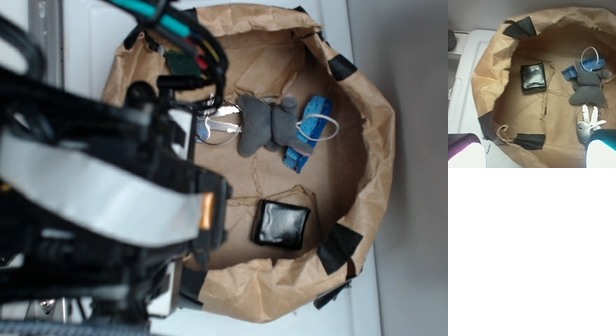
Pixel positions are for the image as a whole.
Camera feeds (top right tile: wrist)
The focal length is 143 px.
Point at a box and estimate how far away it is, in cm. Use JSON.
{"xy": [532, 77], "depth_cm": 23.8}
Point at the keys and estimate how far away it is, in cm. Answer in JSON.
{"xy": [588, 124], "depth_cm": 24.5}
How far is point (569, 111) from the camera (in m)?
0.26
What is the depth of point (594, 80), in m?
0.23
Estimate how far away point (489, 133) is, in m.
0.13
